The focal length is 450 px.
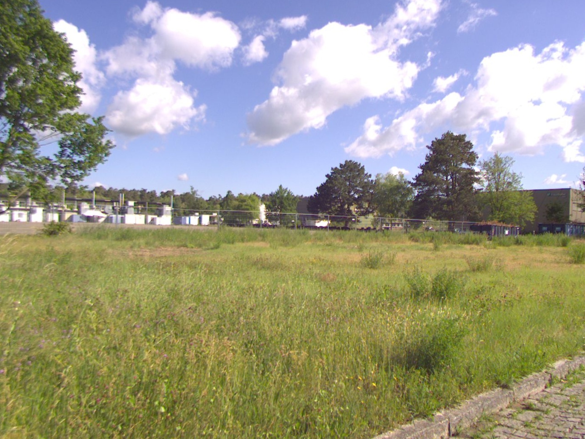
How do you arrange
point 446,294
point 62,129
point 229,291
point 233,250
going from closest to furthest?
1. point 229,291
2. point 446,294
3. point 233,250
4. point 62,129

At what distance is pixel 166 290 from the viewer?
20.6ft

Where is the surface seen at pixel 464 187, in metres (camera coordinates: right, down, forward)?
(30.40, -5.50, 78.27)

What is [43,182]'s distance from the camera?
2279cm

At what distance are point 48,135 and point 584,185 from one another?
46471 millimetres

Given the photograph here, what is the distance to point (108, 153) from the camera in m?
23.3

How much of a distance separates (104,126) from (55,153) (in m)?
2.71

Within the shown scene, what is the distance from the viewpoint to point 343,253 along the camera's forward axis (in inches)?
738

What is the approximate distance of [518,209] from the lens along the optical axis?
75688mm

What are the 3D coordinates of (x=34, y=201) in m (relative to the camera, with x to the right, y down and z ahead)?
(-14.02, -0.95, 25.01)

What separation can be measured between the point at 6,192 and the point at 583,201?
4957 cm

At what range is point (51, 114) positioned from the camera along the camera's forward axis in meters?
23.4

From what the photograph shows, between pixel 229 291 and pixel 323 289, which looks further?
pixel 323 289

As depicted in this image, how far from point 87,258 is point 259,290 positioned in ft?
22.0

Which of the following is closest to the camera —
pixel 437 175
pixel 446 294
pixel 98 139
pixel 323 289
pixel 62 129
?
pixel 446 294

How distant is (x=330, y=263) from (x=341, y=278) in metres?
4.55

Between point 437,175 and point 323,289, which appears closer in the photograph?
point 323,289

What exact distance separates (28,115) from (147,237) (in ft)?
24.9

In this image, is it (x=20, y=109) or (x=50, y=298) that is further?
(x=20, y=109)

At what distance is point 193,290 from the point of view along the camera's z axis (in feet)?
20.6

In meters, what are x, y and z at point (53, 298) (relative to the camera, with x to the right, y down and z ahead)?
(-2.80, 0.90, 5.39)

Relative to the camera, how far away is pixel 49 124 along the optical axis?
21.7 meters

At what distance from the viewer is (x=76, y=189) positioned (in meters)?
23.3
